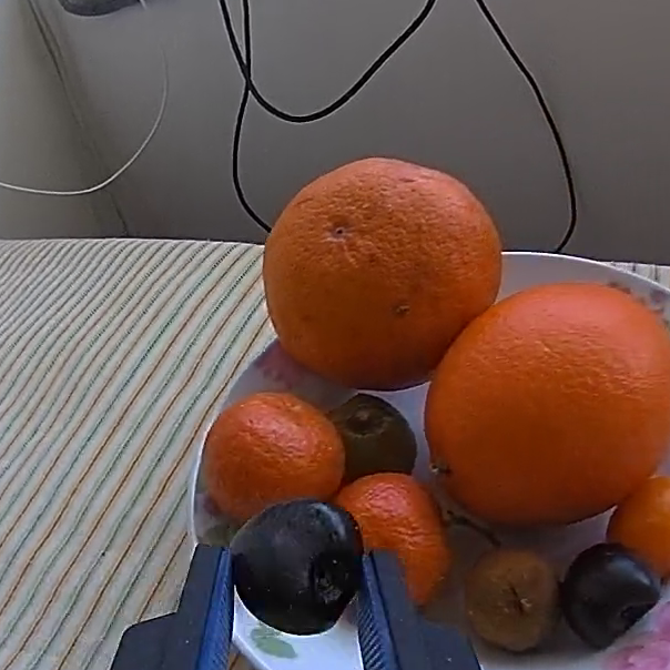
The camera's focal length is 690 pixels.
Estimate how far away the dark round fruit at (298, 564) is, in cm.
12.3
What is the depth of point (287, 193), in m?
0.537
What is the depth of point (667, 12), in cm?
31.5
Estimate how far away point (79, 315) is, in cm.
34.4
